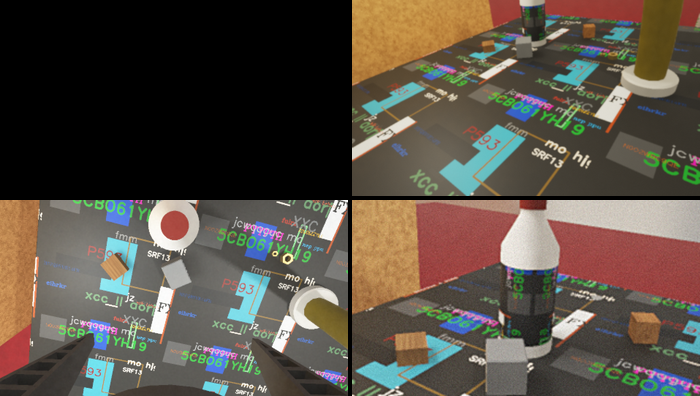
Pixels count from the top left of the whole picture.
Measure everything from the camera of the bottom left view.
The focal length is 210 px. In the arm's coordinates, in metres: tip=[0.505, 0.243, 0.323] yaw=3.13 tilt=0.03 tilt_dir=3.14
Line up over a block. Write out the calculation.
Block: pixel (175, 272)
Where the gripper would land: (171, 267)
Offset right in the picture ≈ 0.008 m
Offset up in the picture ≈ -0.009 m
Picture right, in the arm's axes = (cos(yaw), sin(yaw)) = (cos(3.13), sin(3.13)) = (-1.000, 0.012)
Picture up, in the arm's axes = (-sin(yaw), cos(yaw)) = (-0.012, -1.000)
Move = offset right · picture right + offset up · picture up = 0.008 · (-1.000, 0.012) + (-0.009) · (-0.012, -1.000) = (-0.008, 0.009) m
Goal = tip + move = (0.505, 0.243) + (-0.008, 0.009) = (0.497, 0.252) m
Length of the move = √((-0.008)² + 0.009²) = 0.012 m
Lined up before moving (within 0.02 m)? 0.012 < 0.02, so yes
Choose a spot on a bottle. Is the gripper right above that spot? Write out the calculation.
Bottle: pixel (173, 224)
Where the gripper would land: (171, 267)
Offset right in the picture ≈ -0.001 m
Offset up in the picture ≈ 0.075 m
Picture right, in the arm's axes = (cos(yaw), sin(yaw)) = (cos(3.13), sin(3.13)) = (-1.000, 0.012)
Picture up, in the arm's axes = (-sin(yaw), cos(yaw)) = (-0.012, -1.000)
Move = offset right · picture right + offset up · picture up = -0.001 · (-1.000, 0.012) + 0.075 · (-0.012, -1.000) = (0.000, -0.075) m
Goal = tip + move = (0.505, 0.243) + (0.000, -0.075) = (0.505, 0.168) m
Length of the move = √(0.000² + (-0.075)²) = 0.075 m
Lined up (within 0.02 m)? 0.075 ≥ 0.02, so no
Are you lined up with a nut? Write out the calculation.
Nut: pixel (288, 260)
Where the gripper would land: (171, 267)
Offset right in the picture ≈ 0.227 m
Offset up in the picture ≈ 0.014 m
Picture right, in the arm's axes = (cos(yaw), sin(yaw)) = (cos(3.13), sin(3.13)) = (-1.000, 0.012)
Picture up, in the arm's axes = (-sin(yaw), cos(yaw)) = (-0.012, -1.000)
Move = offset right · picture right + offset up · picture up = 0.227 · (-1.000, 0.012) + 0.014 · (-0.012, -1.000) = (-0.227, -0.011) m
Goal = tip + move = (0.505, 0.243) + (-0.227, -0.011) = (0.278, 0.232) m
Length of the move = √((-0.227)² + (-0.011)²) = 0.227 m
Lined up (within 0.02 m)? 0.227 ≥ 0.02, so no
